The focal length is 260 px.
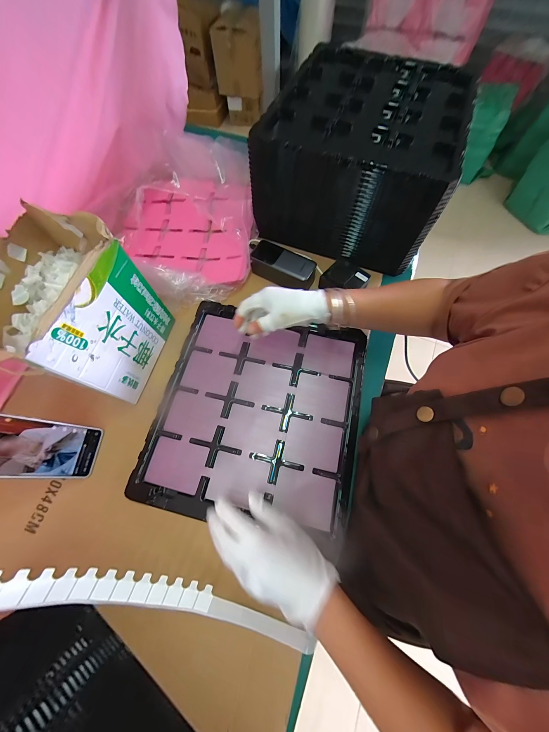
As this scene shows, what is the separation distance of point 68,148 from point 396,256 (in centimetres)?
62.8

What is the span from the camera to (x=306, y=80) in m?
0.509

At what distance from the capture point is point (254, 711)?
0.326 m

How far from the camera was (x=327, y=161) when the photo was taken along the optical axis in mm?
409

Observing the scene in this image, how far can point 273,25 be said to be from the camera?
1.522 feet

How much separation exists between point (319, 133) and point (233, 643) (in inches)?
33.00

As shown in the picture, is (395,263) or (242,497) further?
(395,263)

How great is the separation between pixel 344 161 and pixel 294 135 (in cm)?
13.5

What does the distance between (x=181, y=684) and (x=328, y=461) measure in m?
0.340

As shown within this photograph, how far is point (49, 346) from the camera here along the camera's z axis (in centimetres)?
28.3

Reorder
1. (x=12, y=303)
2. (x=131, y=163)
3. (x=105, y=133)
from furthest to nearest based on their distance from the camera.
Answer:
1. (x=131, y=163)
2. (x=105, y=133)
3. (x=12, y=303)

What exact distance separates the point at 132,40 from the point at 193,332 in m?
0.526

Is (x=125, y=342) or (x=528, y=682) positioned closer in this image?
(x=528, y=682)

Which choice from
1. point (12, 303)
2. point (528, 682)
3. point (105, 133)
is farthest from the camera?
point (105, 133)

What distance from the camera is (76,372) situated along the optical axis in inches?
12.79

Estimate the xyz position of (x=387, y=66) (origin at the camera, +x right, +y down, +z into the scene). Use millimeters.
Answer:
(229, -604, 517)

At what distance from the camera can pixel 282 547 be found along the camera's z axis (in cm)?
29.9

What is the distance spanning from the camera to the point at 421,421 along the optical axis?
0.893 feet

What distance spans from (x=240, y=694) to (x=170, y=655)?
0.104 meters

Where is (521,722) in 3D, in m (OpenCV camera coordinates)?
(0.165, 0.238, 0.171)

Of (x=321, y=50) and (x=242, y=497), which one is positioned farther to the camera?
(x=321, y=50)

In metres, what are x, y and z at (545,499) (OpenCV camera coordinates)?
(0.201, 0.099, 0.190)

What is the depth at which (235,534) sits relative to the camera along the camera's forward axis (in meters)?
0.312
